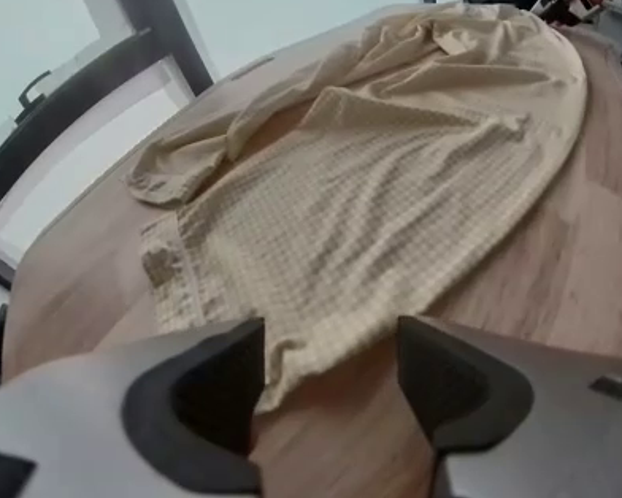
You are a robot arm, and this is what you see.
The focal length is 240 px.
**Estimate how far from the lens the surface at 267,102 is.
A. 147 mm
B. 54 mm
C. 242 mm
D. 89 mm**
C

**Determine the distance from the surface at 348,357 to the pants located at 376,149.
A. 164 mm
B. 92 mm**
A

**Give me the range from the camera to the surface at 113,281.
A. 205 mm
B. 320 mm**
A

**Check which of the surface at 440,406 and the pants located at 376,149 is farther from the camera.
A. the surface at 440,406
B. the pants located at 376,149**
B

